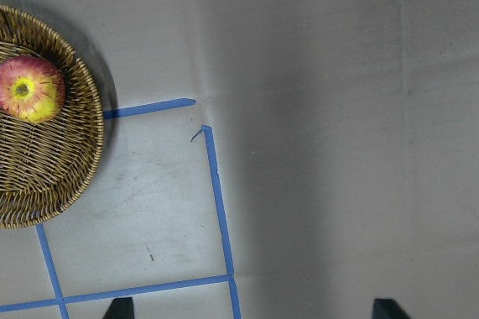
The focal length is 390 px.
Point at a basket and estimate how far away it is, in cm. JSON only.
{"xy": [34, 169], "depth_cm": 47.9}
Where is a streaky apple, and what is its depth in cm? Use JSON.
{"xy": [28, 85], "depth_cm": 39.6}
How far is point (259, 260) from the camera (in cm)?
51.3
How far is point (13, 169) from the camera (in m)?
0.48
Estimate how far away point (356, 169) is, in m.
0.48
